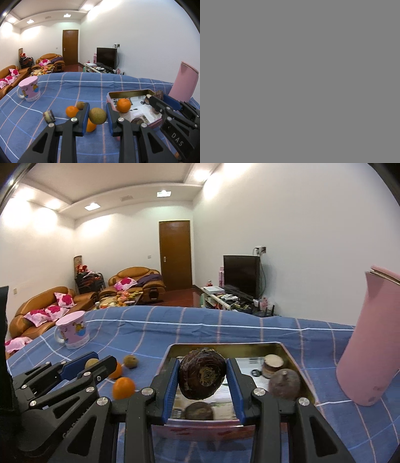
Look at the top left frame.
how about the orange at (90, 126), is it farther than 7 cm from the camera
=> Yes
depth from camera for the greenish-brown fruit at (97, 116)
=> 9.7 cm
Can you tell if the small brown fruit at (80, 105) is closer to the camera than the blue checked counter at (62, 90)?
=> Yes
